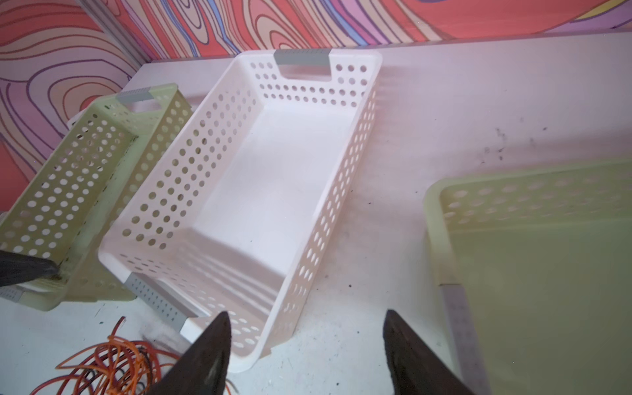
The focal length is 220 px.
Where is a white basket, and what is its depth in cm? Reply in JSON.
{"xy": [216, 239], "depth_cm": 28.6}
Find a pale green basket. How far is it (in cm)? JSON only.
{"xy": [58, 221], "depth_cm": 35.4}
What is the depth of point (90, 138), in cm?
39.3
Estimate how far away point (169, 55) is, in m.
0.62
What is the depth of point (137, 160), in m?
0.27
